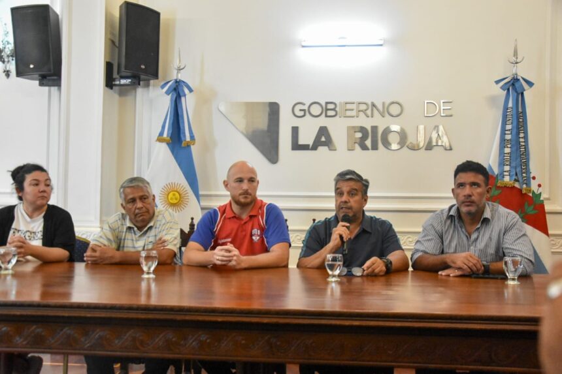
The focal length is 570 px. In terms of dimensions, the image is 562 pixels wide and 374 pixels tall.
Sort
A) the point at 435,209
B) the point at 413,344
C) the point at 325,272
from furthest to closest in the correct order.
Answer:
the point at 435,209, the point at 325,272, the point at 413,344

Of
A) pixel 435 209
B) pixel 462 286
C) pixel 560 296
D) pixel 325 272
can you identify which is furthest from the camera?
pixel 435 209

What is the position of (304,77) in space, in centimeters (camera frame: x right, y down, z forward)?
(19, -89, 464)

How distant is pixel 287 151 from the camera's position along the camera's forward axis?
462cm

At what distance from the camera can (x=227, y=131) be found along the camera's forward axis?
469 centimetres

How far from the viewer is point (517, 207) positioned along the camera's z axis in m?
4.15

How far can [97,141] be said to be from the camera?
4418 millimetres

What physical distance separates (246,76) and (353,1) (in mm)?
1066

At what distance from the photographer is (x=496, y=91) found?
4.44 m

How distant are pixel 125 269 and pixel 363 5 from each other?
3.13m

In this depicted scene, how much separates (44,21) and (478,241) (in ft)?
11.6

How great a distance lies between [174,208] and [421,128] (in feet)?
6.70

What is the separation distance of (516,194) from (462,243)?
1.63 metres

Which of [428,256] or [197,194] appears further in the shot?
[197,194]

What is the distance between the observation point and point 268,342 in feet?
5.04

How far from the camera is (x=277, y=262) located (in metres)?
2.71

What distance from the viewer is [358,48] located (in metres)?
4.62

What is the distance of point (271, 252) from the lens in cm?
277

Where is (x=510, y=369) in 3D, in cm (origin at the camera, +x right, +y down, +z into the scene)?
(59, 47, 146)

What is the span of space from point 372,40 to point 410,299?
3237 mm

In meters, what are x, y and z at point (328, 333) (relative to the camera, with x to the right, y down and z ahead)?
(0.13, 0.39, 1.52)

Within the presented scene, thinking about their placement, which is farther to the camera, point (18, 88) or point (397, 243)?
point (18, 88)

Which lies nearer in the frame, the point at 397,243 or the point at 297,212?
the point at 397,243
